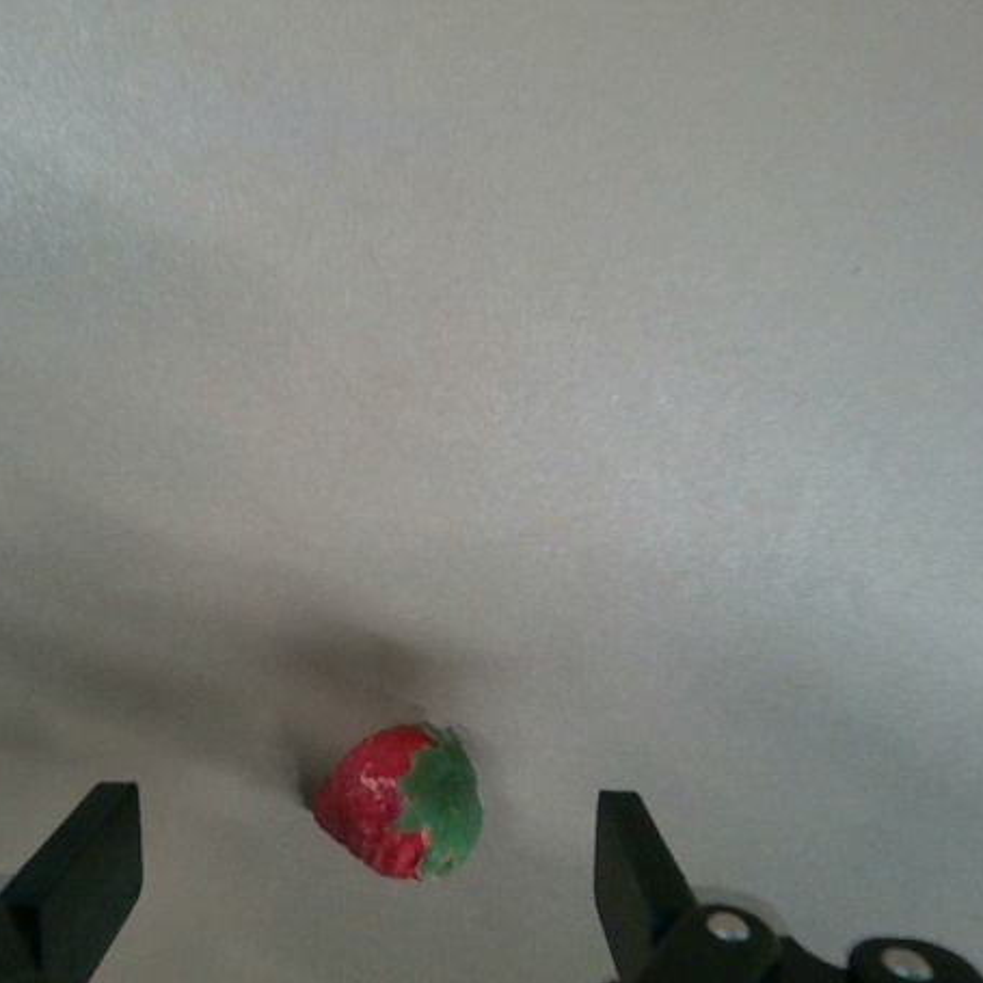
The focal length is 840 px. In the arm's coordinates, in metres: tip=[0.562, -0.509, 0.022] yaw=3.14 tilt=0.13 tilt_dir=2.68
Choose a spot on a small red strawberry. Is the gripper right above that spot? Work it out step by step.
Small red strawberry: pixel (398, 802)
Going straight down, the gripper lands at: (369, 841)
Error right in the picture: about 0.006 m
Error up in the picture: about 0.008 m
Picture right, in the arm's axes = (cos(yaw), sin(yaw)) = (cos(3.14), sin(3.14)) = (-1.000, 0.002)
Picture up, in the arm's axes = (-sin(yaw), cos(yaw)) = (-0.002, -1.000)
Move = error right * picture right + error up * picture up = 0.006 * (-1.000, 0.002) + 0.008 * (-0.002, -1.000) = (-0.006, -0.008) m
Goal = tip + move = (0.562, -0.509) + (-0.006, -0.008) = (0.556, -0.517) m
Length of the move = sqrt((-0.006)^2 + (-0.008)^2) = 0.010 m
Lined up (within 0.02 m)? 0.010 < 0.02, so yes
